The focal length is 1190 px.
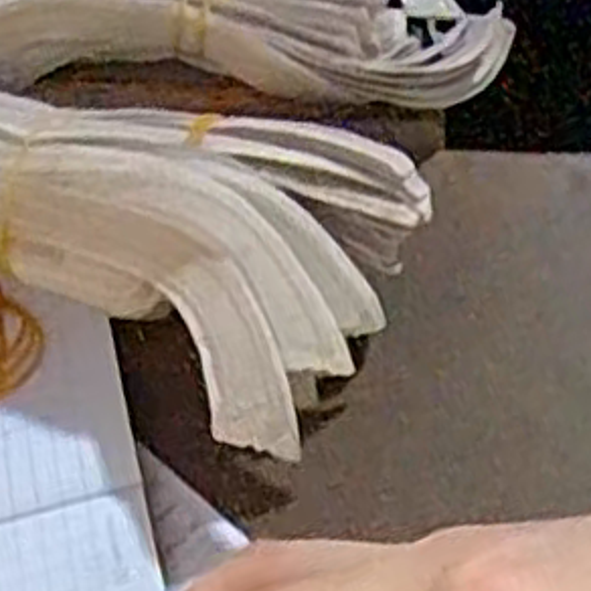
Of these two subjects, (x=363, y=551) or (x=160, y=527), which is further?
(x=160, y=527)

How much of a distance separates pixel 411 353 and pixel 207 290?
0.315 feet

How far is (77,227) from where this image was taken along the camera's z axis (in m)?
0.41

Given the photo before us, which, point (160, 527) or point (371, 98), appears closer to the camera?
point (160, 527)

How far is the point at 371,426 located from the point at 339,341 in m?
0.05

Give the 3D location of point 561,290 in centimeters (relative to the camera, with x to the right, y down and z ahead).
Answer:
(10.2, -0.2, 46.4)

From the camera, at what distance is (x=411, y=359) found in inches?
17.70

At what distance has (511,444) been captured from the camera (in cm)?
43.1

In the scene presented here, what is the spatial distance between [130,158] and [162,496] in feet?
0.38

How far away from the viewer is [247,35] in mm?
477

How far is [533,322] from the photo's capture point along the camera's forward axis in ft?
1.50

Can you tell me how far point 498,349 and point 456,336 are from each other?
0.02 metres

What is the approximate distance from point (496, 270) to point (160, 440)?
0.483 ft

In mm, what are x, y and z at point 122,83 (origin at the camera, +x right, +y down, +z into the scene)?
(-75, -91, 507)

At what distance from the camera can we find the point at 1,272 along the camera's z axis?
43.4 cm

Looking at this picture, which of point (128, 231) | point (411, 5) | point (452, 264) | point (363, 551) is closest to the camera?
point (363, 551)

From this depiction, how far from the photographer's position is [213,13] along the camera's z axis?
48.0cm

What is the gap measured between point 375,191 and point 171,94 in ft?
0.44

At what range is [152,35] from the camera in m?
0.48

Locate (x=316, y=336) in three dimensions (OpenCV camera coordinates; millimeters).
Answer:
(7, 13, 397)

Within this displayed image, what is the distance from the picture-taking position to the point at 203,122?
17.05 inches

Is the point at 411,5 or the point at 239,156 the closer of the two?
the point at 239,156

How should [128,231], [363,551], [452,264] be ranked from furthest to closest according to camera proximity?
[452,264] → [128,231] → [363,551]
